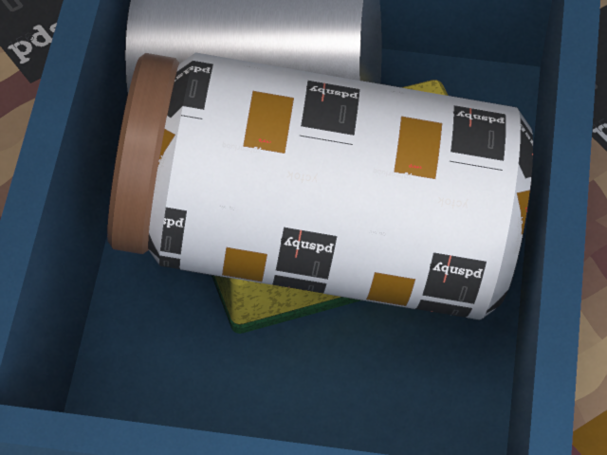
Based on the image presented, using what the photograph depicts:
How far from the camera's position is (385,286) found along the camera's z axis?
0.693 m

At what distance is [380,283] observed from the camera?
2.270 ft

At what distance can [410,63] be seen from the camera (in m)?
0.864

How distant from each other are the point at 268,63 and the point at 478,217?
11.6 centimetres

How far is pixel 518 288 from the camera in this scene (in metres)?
0.793

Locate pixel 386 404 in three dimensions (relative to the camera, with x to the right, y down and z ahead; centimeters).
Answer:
(3.3, 7.0, 76.0)

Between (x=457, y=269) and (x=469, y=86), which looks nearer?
(x=457, y=269)

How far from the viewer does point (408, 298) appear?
0.698m

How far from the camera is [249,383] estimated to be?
764 mm

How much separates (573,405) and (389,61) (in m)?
0.278

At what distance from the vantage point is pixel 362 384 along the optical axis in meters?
0.765

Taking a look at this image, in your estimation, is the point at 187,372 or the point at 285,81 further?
the point at 187,372

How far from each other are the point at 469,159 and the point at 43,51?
264mm

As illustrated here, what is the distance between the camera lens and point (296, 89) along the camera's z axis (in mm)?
689

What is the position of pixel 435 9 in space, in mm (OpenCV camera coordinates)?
(58, -95, 844)

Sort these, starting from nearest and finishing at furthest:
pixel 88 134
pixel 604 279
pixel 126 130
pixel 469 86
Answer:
pixel 126 130
pixel 88 134
pixel 604 279
pixel 469 86

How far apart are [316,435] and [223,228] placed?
11.2 cm
